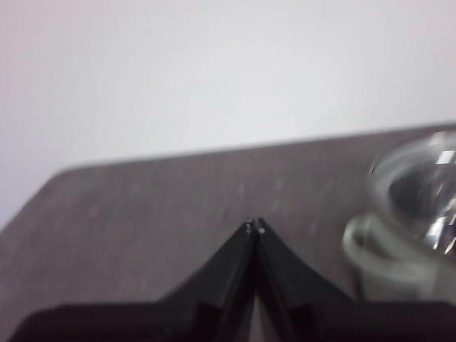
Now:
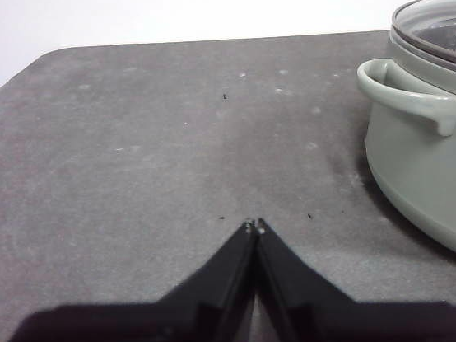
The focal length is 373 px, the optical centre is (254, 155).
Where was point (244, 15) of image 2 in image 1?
[238, 127]
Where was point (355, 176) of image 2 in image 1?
hidden
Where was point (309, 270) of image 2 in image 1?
on the gripper
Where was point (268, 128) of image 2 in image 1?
hidden
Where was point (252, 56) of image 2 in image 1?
[248, 167]
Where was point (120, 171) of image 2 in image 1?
hidden
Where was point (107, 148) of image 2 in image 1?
[116, 286]
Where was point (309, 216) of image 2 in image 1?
out of view
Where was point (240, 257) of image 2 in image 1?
on the gripper
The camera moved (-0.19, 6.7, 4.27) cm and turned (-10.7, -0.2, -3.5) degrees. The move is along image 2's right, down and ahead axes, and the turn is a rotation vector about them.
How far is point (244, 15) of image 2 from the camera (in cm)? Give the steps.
Same point in image 1: (238, 127)
Lens distortion: small
Corrected for the turn = (238, 127) rotated by (10.7, 0.2, 3.5) degrees = (243, 54)
Shift in y = 54 - 15 = 39 px
Pixels from centre = 54 - 155 = -101 px
Depth = (focal length * move down - pixels from centre * move ahead) / shift = (373 * 6.7 - (-101) * 4.27) / 39 = (2499.1 - (-431.27)) / 39 = 2930.37 / 39 = 75.1 cm
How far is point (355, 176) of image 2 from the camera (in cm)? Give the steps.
Same point in image 1: hidden, so can't triangulate
Estimated depth ~ 35.9 cm
